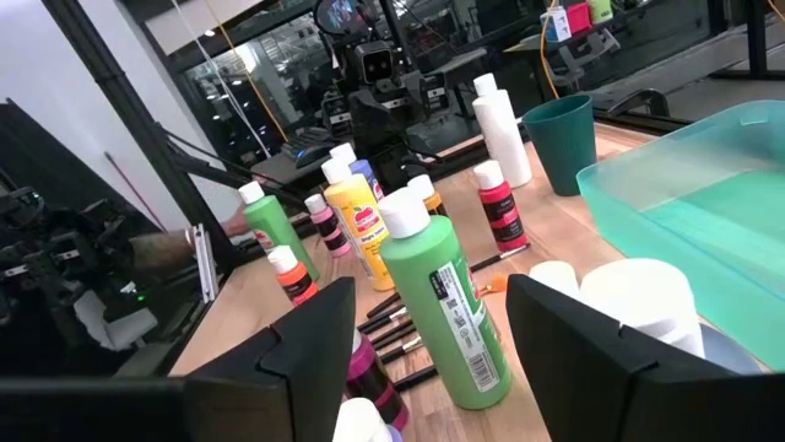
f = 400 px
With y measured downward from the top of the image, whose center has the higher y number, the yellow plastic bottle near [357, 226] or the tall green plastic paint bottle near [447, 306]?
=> The tall green plastic paint bottle
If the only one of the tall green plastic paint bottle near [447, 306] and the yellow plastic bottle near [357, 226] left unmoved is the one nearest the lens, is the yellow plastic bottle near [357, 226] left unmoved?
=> No
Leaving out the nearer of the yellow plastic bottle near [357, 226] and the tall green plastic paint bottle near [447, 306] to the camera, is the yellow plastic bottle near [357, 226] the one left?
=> Yes
